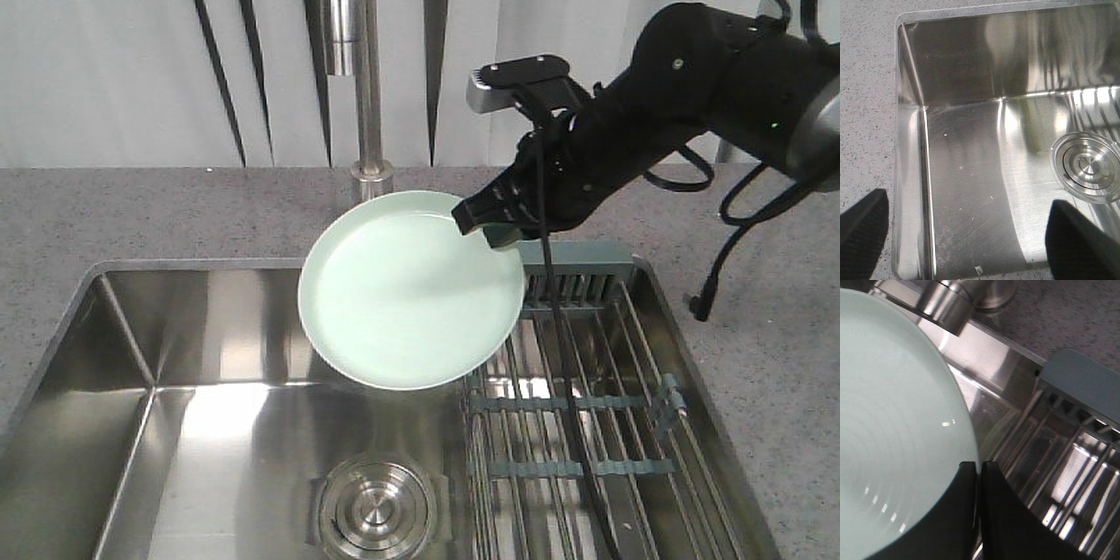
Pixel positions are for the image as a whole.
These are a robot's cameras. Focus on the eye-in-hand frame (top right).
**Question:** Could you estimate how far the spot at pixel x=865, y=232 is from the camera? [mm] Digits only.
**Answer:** 88

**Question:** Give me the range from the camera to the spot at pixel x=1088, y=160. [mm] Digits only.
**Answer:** 534

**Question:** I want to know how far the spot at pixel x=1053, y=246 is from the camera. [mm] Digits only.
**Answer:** 109

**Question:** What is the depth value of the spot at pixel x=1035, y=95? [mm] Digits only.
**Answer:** 589

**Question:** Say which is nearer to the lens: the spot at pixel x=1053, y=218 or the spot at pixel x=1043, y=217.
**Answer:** spot at pixel x=1053, y=218

